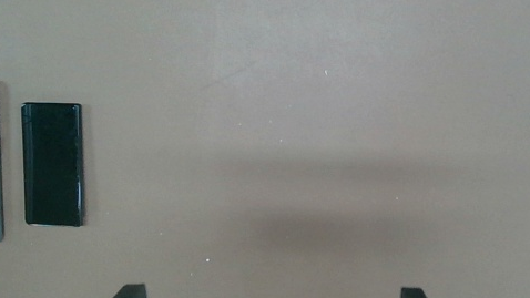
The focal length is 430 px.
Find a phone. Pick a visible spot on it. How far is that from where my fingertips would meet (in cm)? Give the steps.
Where the fingertips would meet: pixel (278, 297), depth: about 16.4 cm
Phone: pixel (53, 177), depth: about 54.0 cm
Forward = object depth - fingertip depth = 54.0 - 16.4 = 37.6 cm
Right of the fingertips: about -31.0 cm
Down from the fingertips: about -1.3 cm
Distance = sqrt(forward^2 + right^2 + down^2) = sqrt(37.6^2 + (-31.0)^2 + (-1.3)^2) = 48.7 cm
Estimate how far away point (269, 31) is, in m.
0.520
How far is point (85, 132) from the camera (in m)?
0.537
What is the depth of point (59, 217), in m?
0.546
